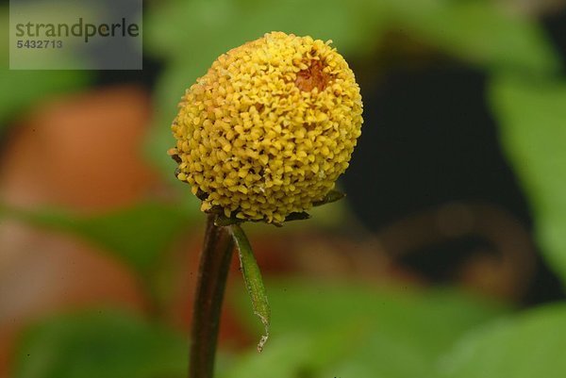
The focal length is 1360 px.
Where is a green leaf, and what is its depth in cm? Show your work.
Position in the image: (252, 280)
Endpoints: (237, 224), (261, 350)
Apparent size = √((261 - 237)² + (350 - 224)²) = 128 px
Physical size ≈ 1.0 cm
Depth = focal length × physical size / apparent size = 1360 × 1.0 / 128 = 10.6 cm
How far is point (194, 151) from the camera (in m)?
0.108
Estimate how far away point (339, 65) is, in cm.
10.6
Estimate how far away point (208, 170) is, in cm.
10.8
